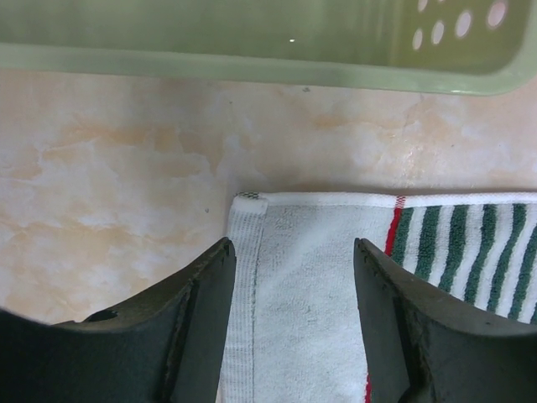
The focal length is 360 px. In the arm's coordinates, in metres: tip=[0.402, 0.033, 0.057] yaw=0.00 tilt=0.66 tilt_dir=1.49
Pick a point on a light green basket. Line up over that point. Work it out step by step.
Light green basket: at (456, 46)
Where the gripper would land: (289, 223)
Offset right in the picture ≈ 0.054 m
Offset up in the picture ≈ 0.076 m
Picture right, in the arm's axes = (cos(yaw), sin(yaw)) = (cos(0.00), sin(0.00)) = (1.000, 0.000)
Picture up, in the arm's axes = (-sin(yaw), cos(yaw)) = (0.000, 1.000)
Move = offset right × picture right + offset up × picture up = 0.054 × (1.000, 0.000) + 0.076 × (0.000, 1.000) = (0.054, 0.076) m
Target = tip + move = (0.402, 0.033) + (0.054, 0.076) = (0.456, 0.109) m
Length of the move = √(0.054² + 0.076²) = 0.093 m
Lined up already (within 0.02 m)? 0.093 ≥ 0.02, so no
